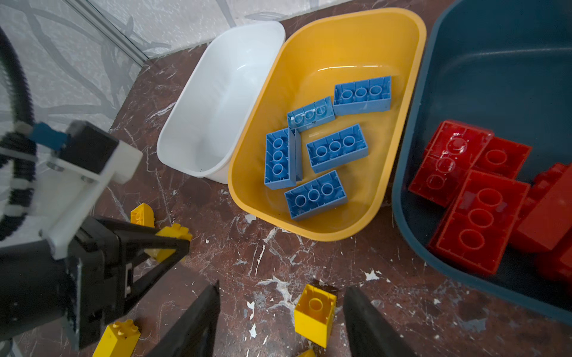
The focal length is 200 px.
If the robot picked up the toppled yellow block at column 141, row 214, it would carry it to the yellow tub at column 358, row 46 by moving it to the right in the frame.
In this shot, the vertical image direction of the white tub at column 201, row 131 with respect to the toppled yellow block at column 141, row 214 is up.
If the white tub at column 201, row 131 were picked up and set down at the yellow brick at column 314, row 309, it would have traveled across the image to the right.
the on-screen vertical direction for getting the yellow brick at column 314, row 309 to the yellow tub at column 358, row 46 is up
